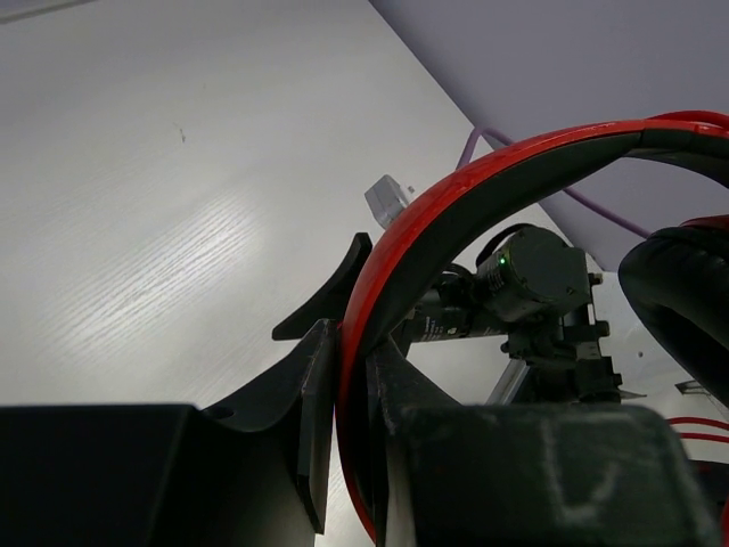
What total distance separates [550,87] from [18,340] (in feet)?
2.46

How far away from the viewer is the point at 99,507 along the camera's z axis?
0.096ft

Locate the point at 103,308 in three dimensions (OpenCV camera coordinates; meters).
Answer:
(-0.251, 0.027, 0.420)

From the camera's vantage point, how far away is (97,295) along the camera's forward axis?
0.42 metres

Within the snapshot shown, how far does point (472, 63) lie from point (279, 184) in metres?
0.41

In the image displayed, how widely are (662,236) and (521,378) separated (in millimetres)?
543

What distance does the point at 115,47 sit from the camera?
51.2 centimetres

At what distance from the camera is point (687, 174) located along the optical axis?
0.65 metres

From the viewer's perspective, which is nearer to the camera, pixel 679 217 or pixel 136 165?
pixel 136 165

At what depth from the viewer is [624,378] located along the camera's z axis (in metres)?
0.49

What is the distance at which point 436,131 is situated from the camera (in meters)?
0.74

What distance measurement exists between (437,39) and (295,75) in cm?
27.8

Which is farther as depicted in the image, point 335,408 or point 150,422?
point 335,408

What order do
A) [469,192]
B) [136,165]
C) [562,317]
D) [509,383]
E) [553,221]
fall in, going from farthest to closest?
[553,221] → [509,383] → [136,165] → [562,317] → [469,192]

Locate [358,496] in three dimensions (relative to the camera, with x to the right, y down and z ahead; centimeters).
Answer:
(-0.3, 5.8, 11.9)

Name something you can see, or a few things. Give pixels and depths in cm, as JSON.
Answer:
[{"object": "black-and-red headband", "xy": [478, 194], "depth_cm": 11.1}]

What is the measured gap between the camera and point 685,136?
0.385 feet

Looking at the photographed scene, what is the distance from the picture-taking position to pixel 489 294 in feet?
1.10
